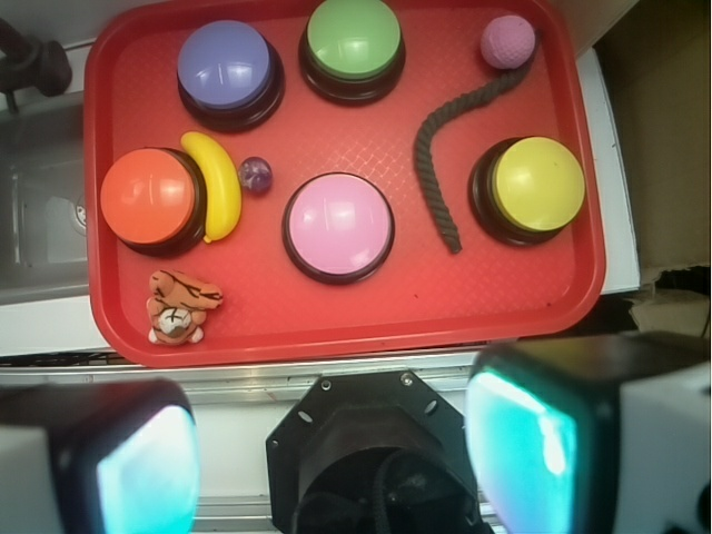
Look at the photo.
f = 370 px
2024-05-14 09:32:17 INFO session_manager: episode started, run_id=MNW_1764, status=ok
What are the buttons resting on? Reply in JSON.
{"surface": "red plastic tray"}
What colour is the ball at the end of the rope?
The ball at the end of the rope is pink.
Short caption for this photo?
Colourful buttons and small toys
Range to the point at (107, 188)? Roughly is fine. Tell me briefly.
About 261 mm from the camera.
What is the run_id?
MNW_1764
